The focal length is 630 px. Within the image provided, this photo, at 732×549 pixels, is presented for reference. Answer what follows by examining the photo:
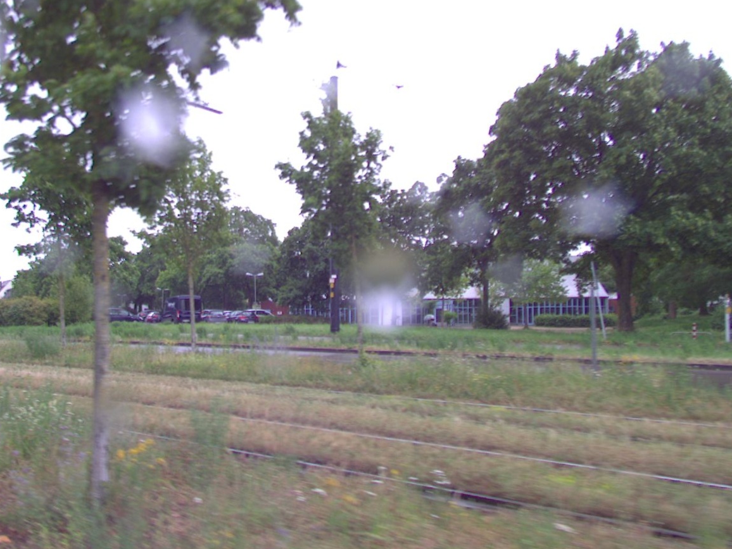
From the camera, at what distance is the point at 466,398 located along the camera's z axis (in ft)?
35.1

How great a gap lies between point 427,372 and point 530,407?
2578mm

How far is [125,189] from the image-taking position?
161 inches

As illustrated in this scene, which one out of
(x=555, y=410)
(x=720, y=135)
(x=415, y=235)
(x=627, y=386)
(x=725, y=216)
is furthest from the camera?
(x=415, y=235)

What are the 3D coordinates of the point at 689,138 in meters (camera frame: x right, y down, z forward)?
(11.85, -4.89, 25.67)

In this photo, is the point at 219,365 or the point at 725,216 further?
the point at 725,216

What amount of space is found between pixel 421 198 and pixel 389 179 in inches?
1164

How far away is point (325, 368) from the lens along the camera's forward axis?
14484 mm

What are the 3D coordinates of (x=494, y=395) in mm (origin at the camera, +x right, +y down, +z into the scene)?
(1995, 1868, 10370)

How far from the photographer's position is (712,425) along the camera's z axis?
8264mm

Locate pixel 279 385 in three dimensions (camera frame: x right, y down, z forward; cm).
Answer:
(-171, 213, 1225)

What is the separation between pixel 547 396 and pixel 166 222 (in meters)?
11.9

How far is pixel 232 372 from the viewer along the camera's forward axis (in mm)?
13589

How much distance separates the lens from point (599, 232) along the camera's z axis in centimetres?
2515

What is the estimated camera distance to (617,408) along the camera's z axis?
9.41 metres

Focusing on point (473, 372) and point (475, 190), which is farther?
point (475, 190)

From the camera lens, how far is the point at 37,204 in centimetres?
1888

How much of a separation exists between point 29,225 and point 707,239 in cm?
2363

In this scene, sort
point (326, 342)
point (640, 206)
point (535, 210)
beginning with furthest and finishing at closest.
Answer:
point (535, 210), point (640, 206), point (326, 342)

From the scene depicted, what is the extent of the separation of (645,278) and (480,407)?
2796cm

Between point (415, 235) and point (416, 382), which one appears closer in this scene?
point (416, 382)

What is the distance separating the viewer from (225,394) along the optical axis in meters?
10.2

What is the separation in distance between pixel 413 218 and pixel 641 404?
3452 cm
